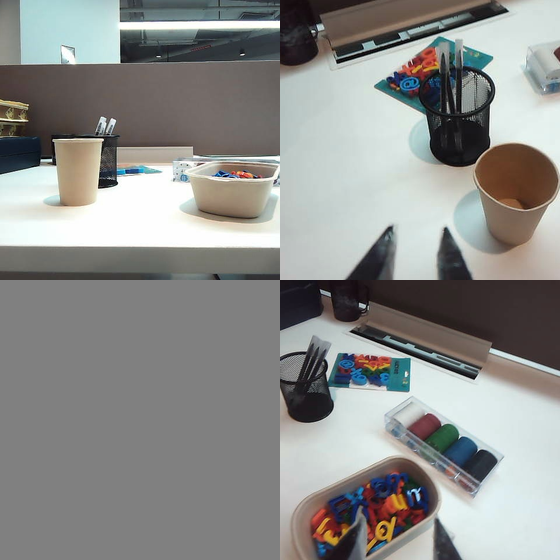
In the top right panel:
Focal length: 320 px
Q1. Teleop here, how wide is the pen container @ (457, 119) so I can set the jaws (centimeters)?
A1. I'd estimate 7.6 cm.

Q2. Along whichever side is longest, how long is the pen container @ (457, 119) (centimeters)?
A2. I make the pen container @ (457, 119) about 12.3 cm.

